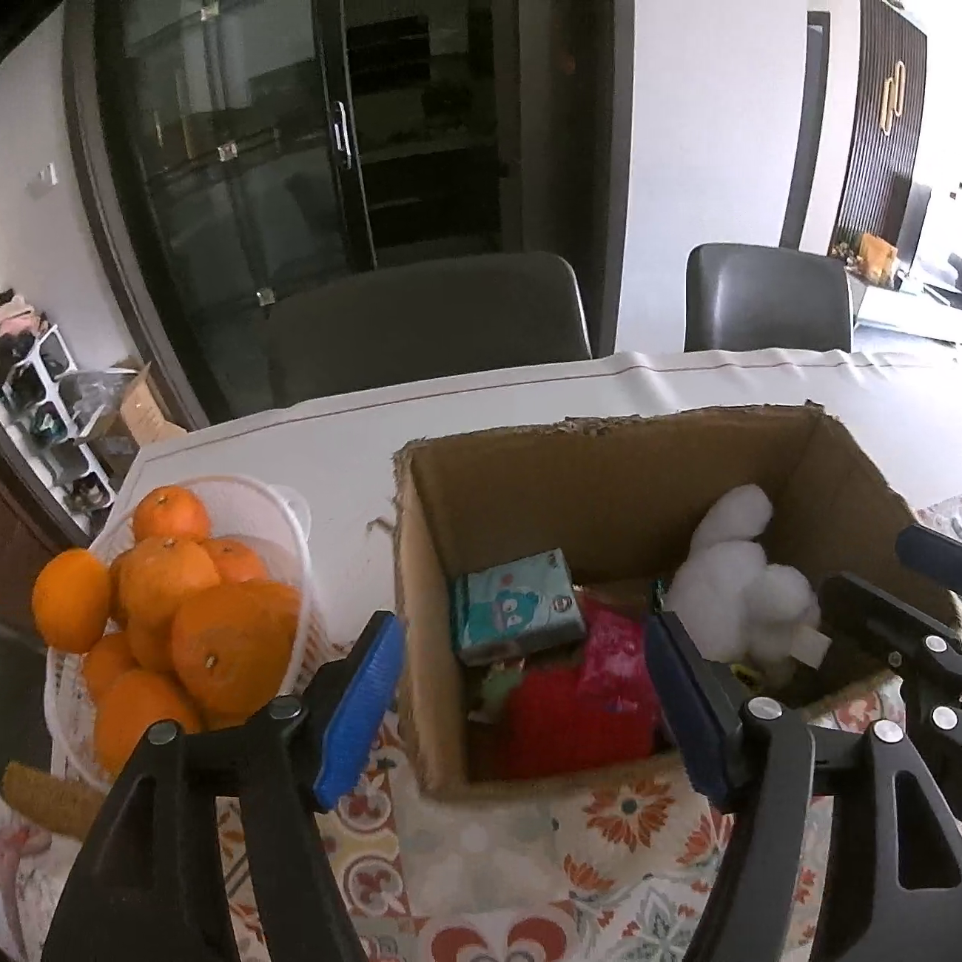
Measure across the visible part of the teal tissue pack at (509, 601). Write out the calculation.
Physical span ≈ 5.7 cm
Edges: (499, 564), (525, 657)
Span in pixels = √((525 − 499)² + (657 − 564)²) = 97 px
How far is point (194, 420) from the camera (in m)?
1.301
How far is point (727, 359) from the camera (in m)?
0.510
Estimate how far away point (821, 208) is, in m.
1.852
